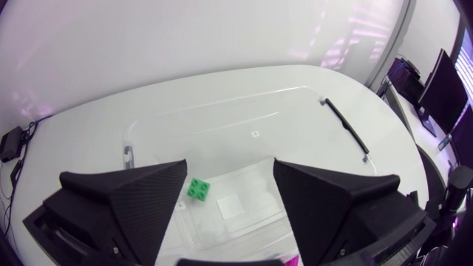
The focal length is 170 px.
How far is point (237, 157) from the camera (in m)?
0.348
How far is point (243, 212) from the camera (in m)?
0.276
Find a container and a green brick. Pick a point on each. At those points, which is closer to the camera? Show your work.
Container: pixel (221, 111), depth ≈ 21.0 cm
Green brick: pixel (197, 189), depth ≈ 27.2 cm
Compare the depths: 21.0 < 27.2
Closer to the camera: container
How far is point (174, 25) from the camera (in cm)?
38.6
